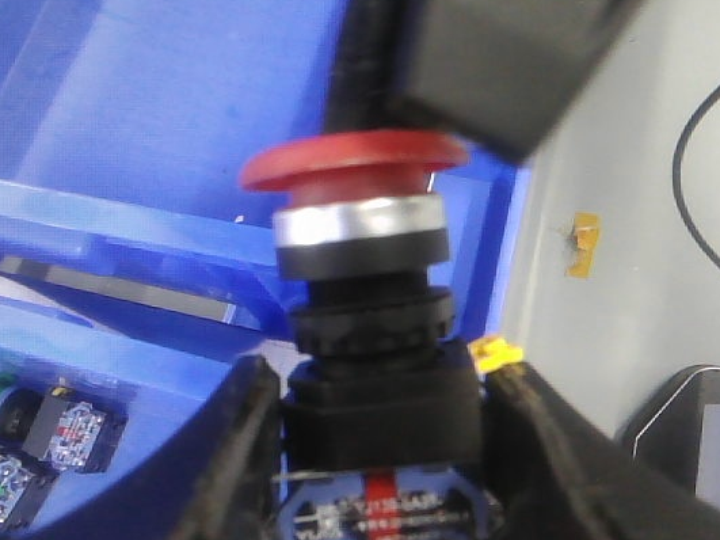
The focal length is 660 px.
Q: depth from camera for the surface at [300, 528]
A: The distance between the lens and the surface at [300, 528] is 4.3 inches.
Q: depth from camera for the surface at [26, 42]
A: The distance between the lens and the surface at [26, 42] is 19.6 inches.
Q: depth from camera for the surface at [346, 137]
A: The distance between the lens and the surface at [346, 137] is 3.8 inches.
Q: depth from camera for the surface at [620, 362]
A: The distance between the lens and the surface at [620, 362] is 45.1 inches.
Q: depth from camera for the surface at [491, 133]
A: The distance between the lens and the surface at [491, 133] is 3.5 inches.
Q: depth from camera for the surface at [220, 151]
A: The distance between the lens and the surface at [220, 151] is 18.4 inches.
